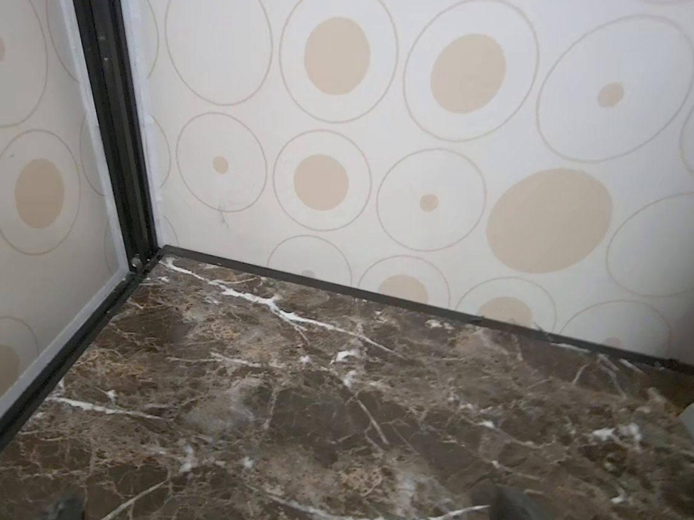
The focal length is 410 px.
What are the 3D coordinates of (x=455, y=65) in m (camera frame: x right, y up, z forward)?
(0.087, 0.151, 0.370)

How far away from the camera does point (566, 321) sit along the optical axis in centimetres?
48.4

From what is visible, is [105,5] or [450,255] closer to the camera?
[105,5]

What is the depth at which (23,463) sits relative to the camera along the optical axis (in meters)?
0.252

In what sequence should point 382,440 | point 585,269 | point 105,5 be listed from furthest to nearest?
point 585,269 → point 105,5 → point 382,440

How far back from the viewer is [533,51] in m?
0.360

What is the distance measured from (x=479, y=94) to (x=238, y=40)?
0.713ft

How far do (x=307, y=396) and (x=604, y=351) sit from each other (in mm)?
314

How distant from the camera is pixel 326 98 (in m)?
0.393

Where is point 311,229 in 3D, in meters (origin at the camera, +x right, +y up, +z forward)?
(-0.043, 0.032, 0.467)

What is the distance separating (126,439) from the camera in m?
0.280

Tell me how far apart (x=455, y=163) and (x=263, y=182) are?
7.65 inches

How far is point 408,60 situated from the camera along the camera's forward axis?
1.218 ft

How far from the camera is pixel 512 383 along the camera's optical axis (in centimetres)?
39.3

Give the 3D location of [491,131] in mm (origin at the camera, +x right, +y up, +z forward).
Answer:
(125, 106, 397)

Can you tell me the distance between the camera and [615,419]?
38.2cm

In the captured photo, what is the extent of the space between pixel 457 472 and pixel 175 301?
0.291 meters

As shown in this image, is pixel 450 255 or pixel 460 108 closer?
pixel 460 108

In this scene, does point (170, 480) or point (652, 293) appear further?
point (652, 293)

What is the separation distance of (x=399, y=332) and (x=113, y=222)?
1.117ft

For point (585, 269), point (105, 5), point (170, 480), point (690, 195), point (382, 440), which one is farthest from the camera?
point (585, 269)

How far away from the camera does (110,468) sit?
0.262 meters

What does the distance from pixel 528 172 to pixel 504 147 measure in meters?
0.033
